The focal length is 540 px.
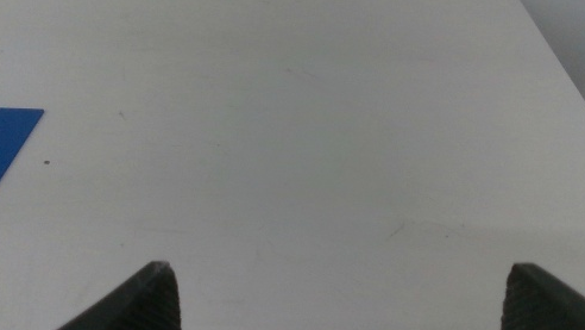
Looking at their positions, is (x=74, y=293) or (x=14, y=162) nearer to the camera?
(x=74, y=293)

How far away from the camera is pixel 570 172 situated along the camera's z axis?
34.6 centimetres

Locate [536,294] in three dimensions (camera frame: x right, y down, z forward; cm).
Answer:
(4.6, 2.4, 10.0)

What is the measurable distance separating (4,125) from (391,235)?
261 mm

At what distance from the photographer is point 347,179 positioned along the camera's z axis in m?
0.333

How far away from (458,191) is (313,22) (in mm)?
243

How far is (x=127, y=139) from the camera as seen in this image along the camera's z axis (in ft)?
1.164

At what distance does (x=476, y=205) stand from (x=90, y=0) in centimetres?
40.2

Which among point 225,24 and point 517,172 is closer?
point 517,172

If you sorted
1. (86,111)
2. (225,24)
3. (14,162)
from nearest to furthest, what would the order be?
(14,162) < (86,111) < (225,24)

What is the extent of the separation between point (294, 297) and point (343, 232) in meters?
0.051

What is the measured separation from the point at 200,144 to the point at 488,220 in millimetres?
185

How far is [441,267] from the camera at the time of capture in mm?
282

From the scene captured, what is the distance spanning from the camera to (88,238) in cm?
28.9

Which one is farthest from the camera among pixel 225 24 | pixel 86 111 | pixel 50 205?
pixel 225 24

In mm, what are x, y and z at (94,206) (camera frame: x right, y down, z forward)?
(-112, 23, 307)

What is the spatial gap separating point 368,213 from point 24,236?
0.186m

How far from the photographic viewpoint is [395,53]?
0.461m

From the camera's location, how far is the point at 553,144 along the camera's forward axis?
36.8 centimetres

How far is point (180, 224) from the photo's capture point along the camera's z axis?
0.299 metres

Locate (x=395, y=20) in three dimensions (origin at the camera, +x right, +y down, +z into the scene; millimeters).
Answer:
(99, -138, 511)

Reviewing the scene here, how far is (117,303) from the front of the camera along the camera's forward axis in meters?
0.096
